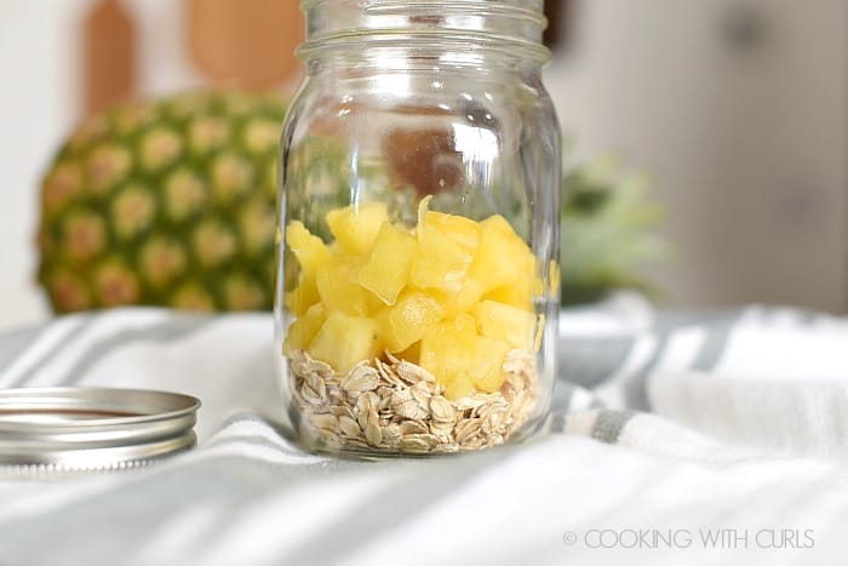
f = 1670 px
- the whole pineapple depth from viewpoint (centimeters): 85.9
- the pineapple chunk at column 389, row 263–the yellow pineapple piece at column 443, row 250 distance (centimeters): 1.6
- breadth of the yellow pineapple piece at column 443, row 250 (centimeters): 2.1
- width of the whole pineapple in scene (centimeters): 11.7
- the yellow pineapple piece at column 443, row 250 depth (centimeters): 46.5
